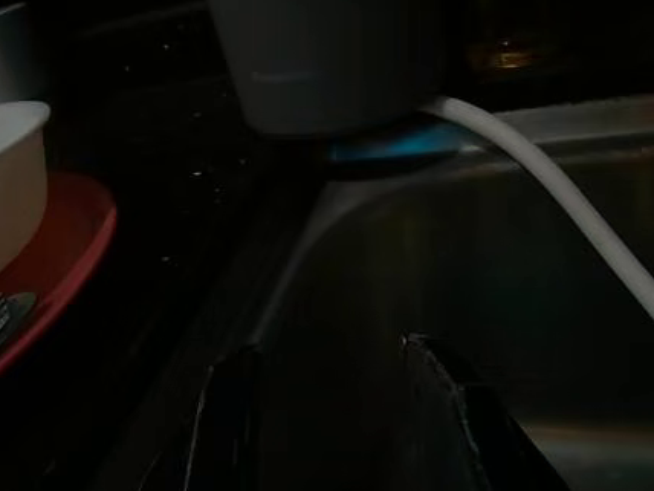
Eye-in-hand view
Given 500mm, is point (312, 72) nearer the camera than that?
Options: Yes | No
Yes

what is distance of point (586, 462) to the camera
Options: 671mm | 168mm | 336mm
336mm

Report the depth value at point (280, 109).
Options: 291mm | 150mm
291mm

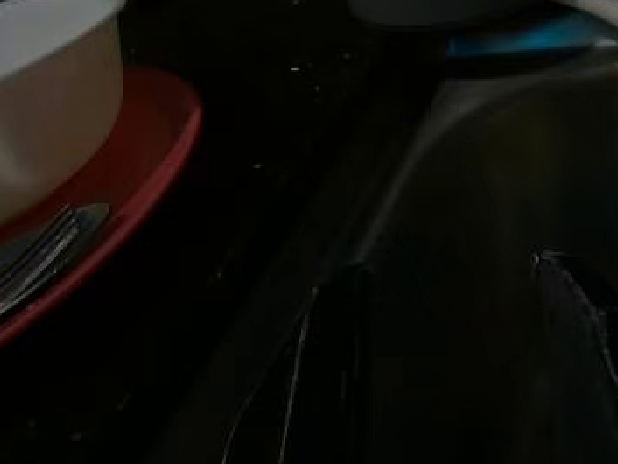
Given 100mm, is point (487, 263) nearer the camera than that?
Options: Yes | No
No

what is distance of point (310, 37) to the camera
Options: 651mm | 316mm
316mm

Report the depth value at point (372, 256).
Options: 225mm | 148mm
225mm

